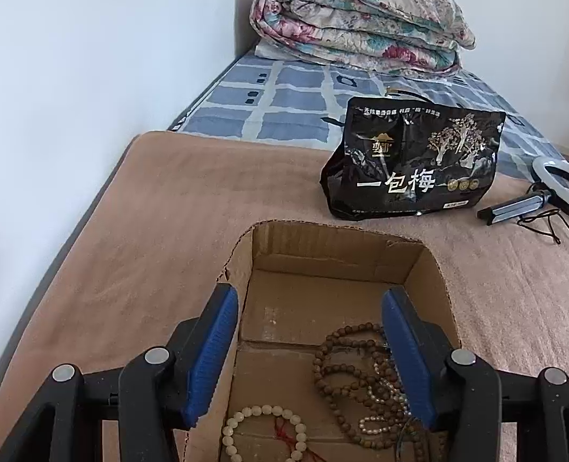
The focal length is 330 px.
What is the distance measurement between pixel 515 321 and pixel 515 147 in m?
0.574

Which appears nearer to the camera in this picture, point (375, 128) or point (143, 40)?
point (375, 128)

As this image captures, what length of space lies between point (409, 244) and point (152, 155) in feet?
1.187

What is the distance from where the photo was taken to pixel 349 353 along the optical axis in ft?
0.853

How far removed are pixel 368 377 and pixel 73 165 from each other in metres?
0.379

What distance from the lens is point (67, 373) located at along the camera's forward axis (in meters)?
0.069

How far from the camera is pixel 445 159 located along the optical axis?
1.222 ft

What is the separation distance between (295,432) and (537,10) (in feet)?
6.248

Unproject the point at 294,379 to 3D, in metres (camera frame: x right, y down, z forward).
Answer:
(0.006, 0.117, 0.242)

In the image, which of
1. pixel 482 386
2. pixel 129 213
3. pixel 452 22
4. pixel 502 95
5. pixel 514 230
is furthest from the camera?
pixel 502 95

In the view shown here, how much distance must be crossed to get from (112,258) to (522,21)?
72.94 inches

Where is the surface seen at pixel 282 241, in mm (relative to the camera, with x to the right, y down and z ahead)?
(-1, 9, 301)

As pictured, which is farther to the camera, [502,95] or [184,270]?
[502,95]

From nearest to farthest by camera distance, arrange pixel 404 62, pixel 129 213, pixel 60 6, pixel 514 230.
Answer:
pixel 60 6
pixel 129 213
pixel 514 230
pixel 404 62

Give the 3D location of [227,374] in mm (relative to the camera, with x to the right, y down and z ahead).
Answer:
(-44, 109, 231)

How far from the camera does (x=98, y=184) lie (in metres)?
0.390

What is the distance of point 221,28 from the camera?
75.3cm

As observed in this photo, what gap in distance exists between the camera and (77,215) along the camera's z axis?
0.350 metres

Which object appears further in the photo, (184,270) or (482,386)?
(184,270)

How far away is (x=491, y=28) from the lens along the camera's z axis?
1131 millimetres

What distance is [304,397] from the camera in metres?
0.231

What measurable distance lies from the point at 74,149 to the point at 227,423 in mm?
330

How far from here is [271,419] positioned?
0.709ft
